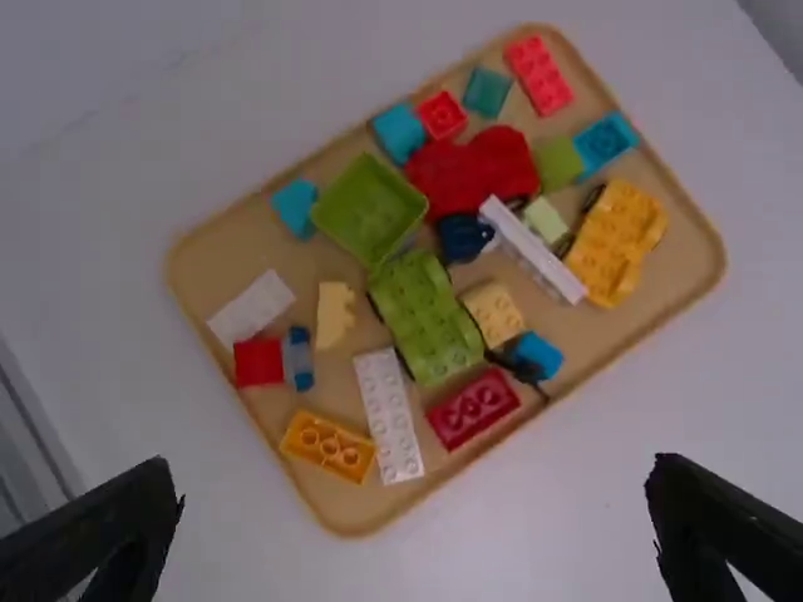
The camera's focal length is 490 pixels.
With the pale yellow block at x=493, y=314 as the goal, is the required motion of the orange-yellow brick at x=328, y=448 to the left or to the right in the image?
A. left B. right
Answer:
B
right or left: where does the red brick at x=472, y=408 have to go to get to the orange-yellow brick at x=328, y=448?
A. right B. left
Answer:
B
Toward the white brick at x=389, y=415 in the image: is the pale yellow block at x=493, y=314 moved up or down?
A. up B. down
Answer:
B
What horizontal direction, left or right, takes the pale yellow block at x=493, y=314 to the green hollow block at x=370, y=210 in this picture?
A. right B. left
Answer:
B
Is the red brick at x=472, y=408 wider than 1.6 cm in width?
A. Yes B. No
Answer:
A
